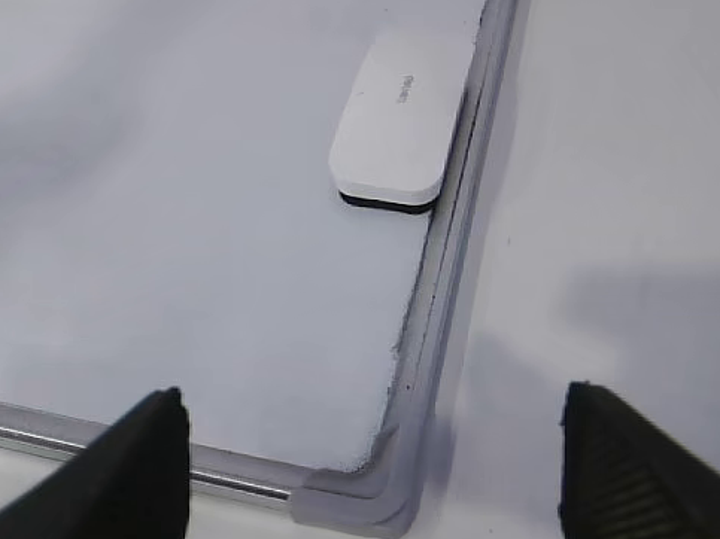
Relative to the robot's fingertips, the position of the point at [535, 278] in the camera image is higher.
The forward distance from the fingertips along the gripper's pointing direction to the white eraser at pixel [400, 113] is 0.302 m.
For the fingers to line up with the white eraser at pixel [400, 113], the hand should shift 0.021 m right.
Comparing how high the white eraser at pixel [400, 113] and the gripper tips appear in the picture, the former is higher.
